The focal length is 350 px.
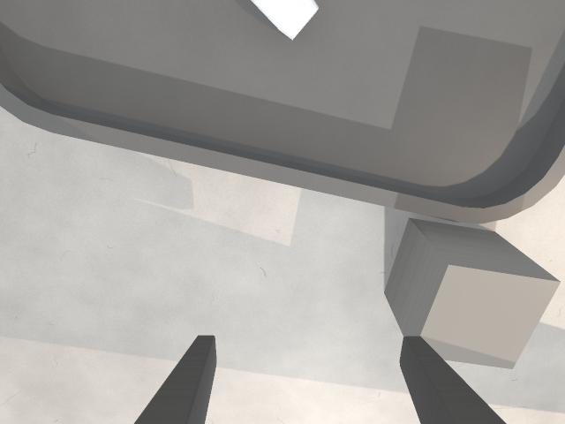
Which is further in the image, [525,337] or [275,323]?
[275,323]

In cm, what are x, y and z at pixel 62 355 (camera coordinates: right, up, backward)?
(-13.4, -8.7, -21.2)

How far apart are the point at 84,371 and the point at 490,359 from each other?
0.742 ft

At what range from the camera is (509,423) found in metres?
0.232

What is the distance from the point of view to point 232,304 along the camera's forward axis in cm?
19.7

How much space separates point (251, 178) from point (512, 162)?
0.403 feet

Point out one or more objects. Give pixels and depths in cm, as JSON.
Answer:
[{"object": "block", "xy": [467, 292], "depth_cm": 13.8}]

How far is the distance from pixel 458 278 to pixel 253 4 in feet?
0.443

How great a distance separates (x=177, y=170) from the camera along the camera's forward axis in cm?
16.8

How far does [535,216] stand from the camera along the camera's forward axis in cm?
17.6

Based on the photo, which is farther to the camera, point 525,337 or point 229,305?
point 229,305

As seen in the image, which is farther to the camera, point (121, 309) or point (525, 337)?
point (121, 309)

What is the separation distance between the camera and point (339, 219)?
0.580ft

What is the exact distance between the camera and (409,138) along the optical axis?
0.519 ft

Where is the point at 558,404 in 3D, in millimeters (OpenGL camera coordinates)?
(179, -124, -225)

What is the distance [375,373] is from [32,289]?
206 millimetres

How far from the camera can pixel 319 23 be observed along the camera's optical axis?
14.1 centimetres

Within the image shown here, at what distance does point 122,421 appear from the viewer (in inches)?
9.17
